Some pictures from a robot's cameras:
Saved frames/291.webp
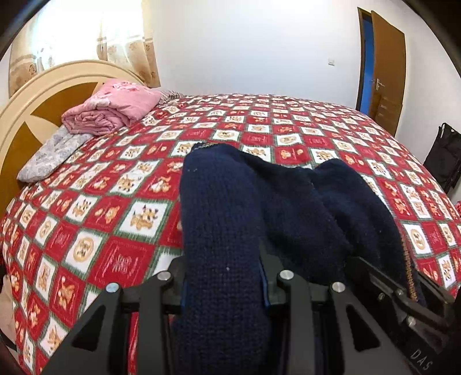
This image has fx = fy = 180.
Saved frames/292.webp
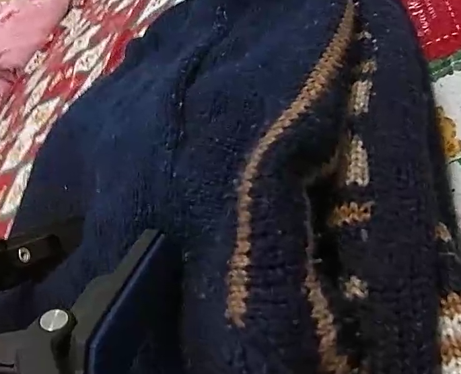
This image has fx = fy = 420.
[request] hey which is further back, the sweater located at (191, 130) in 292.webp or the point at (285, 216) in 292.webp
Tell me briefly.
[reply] Farther: the sweater located at (191, 130) in 292.webp
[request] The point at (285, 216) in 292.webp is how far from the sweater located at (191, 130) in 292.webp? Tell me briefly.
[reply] approx 0.049 m
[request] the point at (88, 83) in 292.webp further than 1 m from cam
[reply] no
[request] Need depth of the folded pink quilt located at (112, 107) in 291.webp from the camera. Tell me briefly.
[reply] The folded pink quilt located at (112, 107) in 291.webp sits about 0.662 m away.
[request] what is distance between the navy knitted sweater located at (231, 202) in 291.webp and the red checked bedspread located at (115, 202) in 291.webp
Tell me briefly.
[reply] That's roughly 0.299 m.
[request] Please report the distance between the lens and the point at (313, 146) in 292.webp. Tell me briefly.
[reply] That's 0.098 m.
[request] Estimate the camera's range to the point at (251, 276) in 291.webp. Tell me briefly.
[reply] Depth: 0.082 m.
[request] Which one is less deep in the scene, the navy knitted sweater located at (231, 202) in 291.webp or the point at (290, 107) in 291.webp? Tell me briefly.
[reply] It's the navy knitted sweater located at (231, 202) in 291.webp.
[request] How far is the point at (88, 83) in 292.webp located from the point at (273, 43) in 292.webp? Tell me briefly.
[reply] They're about 0.452 m apart.
